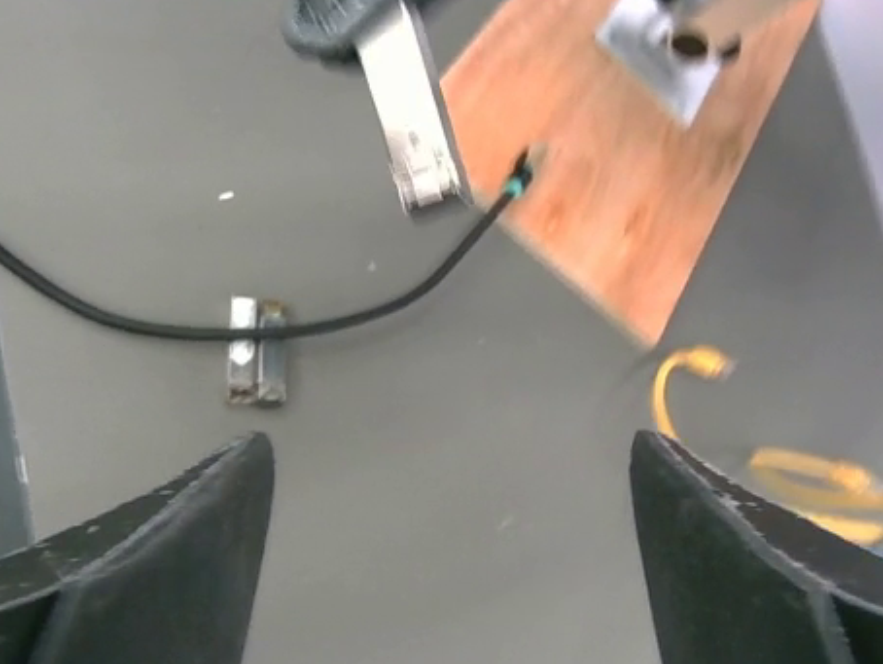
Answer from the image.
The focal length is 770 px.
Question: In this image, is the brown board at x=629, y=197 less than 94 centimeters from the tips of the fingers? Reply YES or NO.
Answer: YES.

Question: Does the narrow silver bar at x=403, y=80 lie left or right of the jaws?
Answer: left

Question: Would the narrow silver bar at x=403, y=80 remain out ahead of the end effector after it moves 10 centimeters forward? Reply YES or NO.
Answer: NO.

